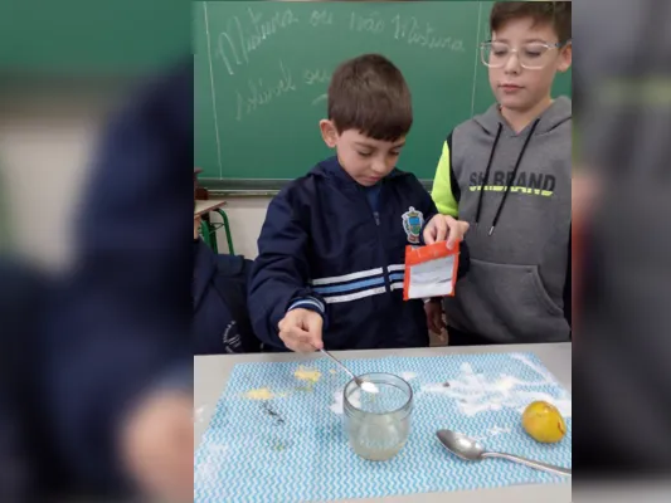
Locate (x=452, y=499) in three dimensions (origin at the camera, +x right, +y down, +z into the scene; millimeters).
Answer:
(135, 288, 579)

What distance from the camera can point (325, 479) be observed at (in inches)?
24.5

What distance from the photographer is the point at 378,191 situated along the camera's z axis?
118 cm

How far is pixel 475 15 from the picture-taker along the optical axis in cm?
186

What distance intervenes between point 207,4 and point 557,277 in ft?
4.80

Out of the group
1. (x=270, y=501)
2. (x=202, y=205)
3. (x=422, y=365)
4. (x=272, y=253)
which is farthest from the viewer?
(x=202, y=205)

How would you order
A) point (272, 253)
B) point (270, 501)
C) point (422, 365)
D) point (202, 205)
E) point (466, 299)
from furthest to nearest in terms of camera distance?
point (202, 205), point (466, 299), point (272, 253), point (422, 365), point (270, 501)

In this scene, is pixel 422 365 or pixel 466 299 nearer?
pixel 422 365

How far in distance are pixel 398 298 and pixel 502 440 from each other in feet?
1.67

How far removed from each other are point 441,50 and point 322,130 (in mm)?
945

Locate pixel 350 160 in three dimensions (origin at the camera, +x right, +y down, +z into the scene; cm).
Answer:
(3, -20, 112)

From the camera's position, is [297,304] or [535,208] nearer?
[297,304]

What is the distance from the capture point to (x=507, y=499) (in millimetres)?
573

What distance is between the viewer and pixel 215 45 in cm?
186

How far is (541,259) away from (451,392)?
0.56 metres

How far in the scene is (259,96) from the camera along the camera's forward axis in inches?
75.5

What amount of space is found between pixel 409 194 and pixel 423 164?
2.80 ft

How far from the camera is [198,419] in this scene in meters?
0.76

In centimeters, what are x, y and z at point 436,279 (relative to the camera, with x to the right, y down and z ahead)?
(21, 6, 103)

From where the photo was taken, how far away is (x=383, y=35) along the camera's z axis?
6.18ft

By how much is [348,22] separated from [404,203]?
997mm

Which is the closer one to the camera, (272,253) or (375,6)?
(272,253)

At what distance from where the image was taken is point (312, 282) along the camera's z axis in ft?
3.74
